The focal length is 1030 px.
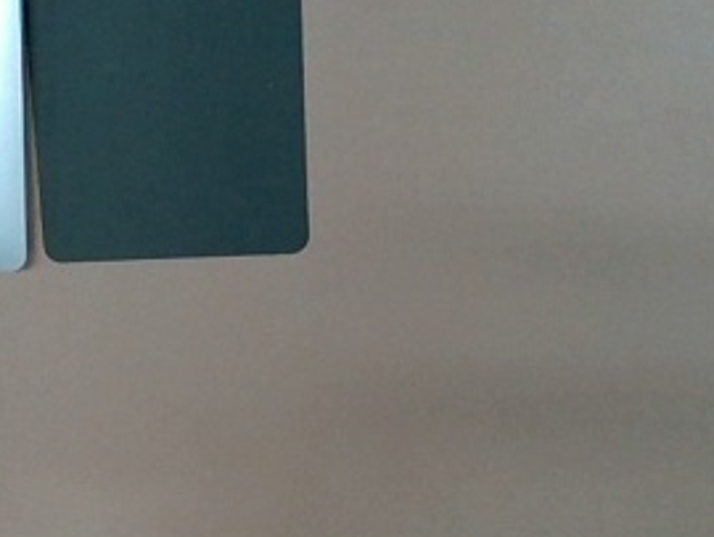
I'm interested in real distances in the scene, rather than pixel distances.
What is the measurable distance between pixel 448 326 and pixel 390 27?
0.185 meters

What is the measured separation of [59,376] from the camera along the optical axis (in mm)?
632

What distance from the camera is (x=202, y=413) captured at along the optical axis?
25.39 inches

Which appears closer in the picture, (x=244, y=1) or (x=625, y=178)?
(x=244, y=1)

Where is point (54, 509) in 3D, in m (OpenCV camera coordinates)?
(-0.198, 0.157, 0.647)

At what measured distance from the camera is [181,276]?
2.061ft

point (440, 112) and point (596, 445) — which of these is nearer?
point (440, 112)

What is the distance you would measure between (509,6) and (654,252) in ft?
0.570

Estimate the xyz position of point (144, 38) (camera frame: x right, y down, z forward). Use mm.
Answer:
(-127, -137, 601)

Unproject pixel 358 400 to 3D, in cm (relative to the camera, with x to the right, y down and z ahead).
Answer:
(-0.1, 8.4, 65.3)

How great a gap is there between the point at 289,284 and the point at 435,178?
0.357 feet

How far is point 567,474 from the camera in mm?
675

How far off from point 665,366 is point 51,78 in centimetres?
41.7

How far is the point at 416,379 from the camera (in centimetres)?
65.4

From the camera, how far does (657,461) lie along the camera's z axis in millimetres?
679

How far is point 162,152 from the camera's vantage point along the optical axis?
2.013ft

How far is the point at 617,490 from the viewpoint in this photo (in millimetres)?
680

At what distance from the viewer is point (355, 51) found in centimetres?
61.5

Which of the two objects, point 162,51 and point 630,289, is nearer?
point 162,51

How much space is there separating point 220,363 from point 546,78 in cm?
26.1

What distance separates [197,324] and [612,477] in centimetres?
28.2
